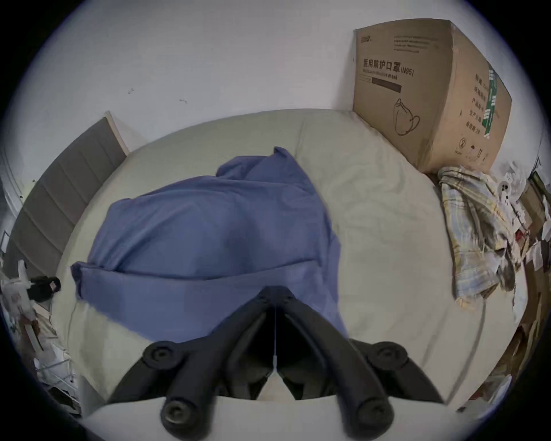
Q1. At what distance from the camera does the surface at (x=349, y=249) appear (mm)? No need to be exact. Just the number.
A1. 227

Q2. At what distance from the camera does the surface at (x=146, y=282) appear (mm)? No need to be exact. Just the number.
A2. 207

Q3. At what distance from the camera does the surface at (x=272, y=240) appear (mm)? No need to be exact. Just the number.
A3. 241

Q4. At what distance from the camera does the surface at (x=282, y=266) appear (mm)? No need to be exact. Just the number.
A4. 212

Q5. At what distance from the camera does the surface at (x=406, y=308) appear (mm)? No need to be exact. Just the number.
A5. 156

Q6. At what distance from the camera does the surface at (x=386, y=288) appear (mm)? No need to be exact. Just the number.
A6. 182

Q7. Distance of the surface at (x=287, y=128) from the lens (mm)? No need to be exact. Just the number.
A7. 522

